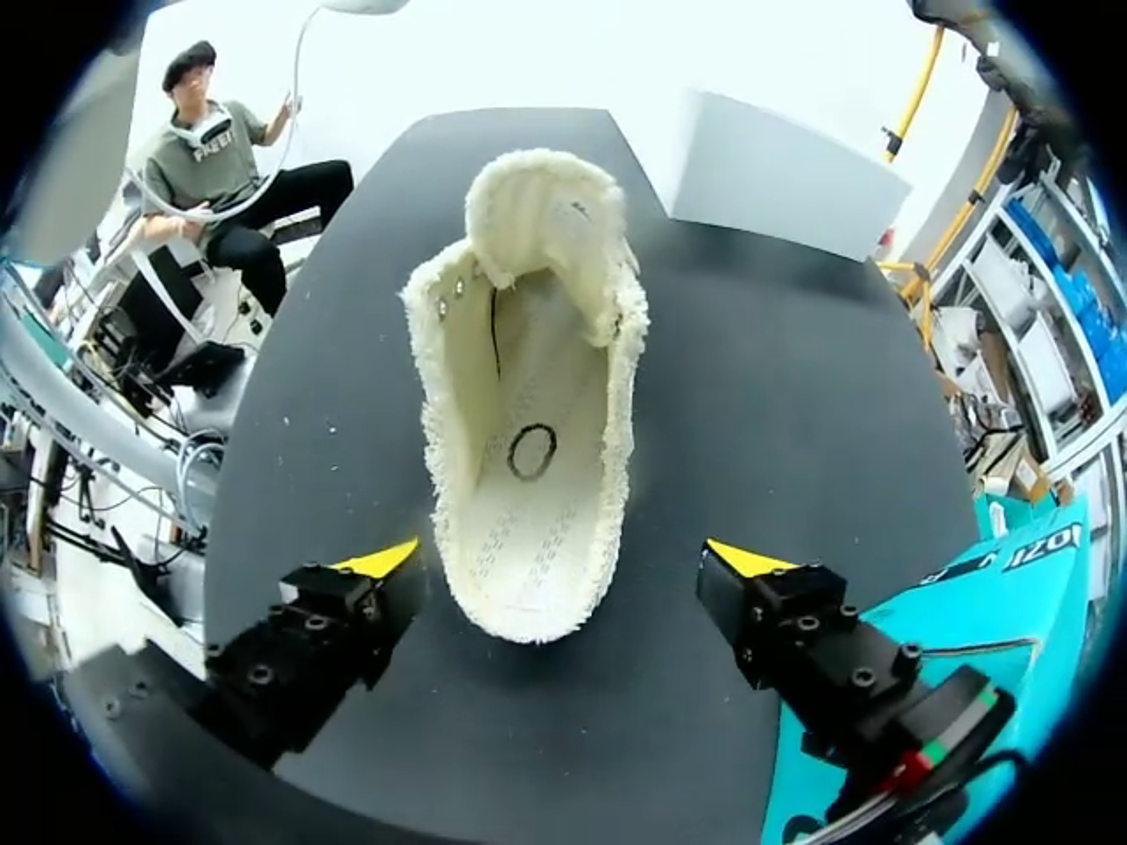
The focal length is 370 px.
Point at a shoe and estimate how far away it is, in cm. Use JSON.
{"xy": [530, 405], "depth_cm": 20.2}
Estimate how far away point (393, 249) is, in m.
0.274
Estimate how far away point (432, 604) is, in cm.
15.9
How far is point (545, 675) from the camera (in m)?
0.148
